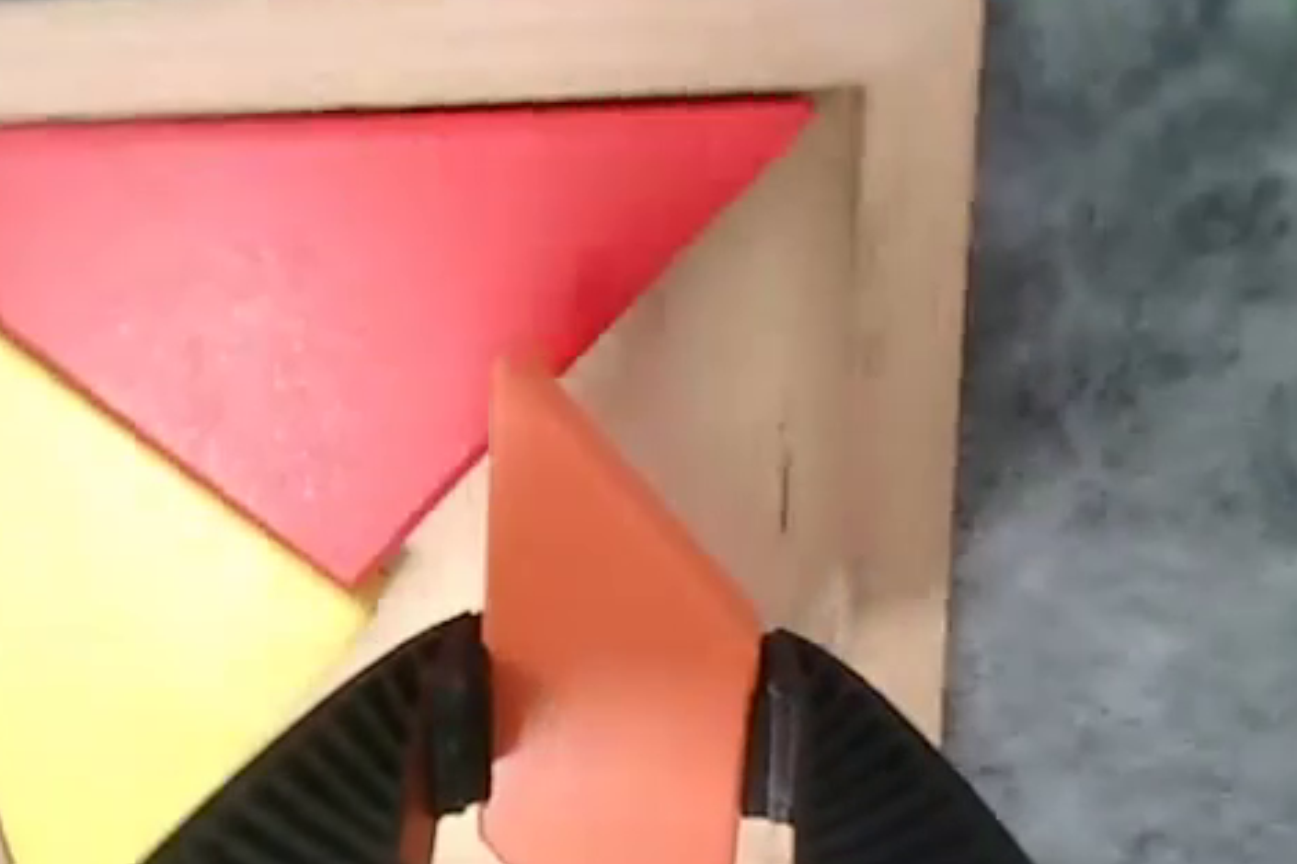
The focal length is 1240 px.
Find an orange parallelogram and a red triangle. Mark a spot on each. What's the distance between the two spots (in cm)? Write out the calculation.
Orange parallelogram: pixel (578, 528), depth: about 11.0 cm
Red triangle: pixel (263, 274), depth: about 12.2 cm
Gap across the image: about 4.0 cm
Depth gap = 12.2 - 11.0 = 1.2 cm
Total distance = sqrt(gap across the image^2 + depth gap^2) = sqrt(4.0^2 + 1.2^2) = 4.2 cm
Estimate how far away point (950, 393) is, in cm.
12.4
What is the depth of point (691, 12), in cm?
11.0
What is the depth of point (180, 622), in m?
0.138
